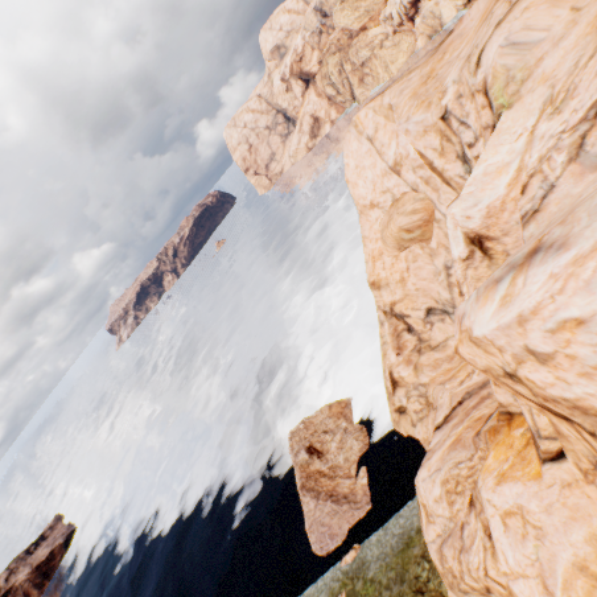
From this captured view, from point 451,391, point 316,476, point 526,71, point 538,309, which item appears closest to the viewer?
point 538,309

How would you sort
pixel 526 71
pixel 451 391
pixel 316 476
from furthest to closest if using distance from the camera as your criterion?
pixel 316 476, pixel 451 391, pixel 526 71

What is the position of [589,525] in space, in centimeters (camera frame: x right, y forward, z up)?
(879, 1425, -687)

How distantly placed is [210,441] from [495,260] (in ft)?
186

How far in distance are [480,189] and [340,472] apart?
3017 cm

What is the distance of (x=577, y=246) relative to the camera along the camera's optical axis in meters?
7.61

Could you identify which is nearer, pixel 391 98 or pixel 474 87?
pixel 474 87

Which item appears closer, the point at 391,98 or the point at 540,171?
the point at 540,171

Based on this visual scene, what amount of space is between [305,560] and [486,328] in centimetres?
3437

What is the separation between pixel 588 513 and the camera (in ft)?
46.9

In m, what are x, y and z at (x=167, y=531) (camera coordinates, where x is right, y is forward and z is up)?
(-17.59, 56.06, -30.77)

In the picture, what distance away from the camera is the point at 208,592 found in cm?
4247

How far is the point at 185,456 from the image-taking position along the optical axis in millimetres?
66599

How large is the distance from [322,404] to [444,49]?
35203mm

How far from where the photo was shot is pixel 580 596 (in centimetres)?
1447

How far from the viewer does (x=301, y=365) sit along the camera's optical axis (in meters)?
56.5

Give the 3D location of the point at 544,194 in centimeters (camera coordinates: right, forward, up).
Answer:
(714, 1304, 308)

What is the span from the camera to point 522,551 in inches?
641

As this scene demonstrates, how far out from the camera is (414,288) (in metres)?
34.6

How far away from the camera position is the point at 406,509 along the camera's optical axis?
31845 mm

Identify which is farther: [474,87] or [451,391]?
[451,391]

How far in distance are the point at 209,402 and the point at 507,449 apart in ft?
199

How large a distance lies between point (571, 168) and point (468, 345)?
6537 millimetres
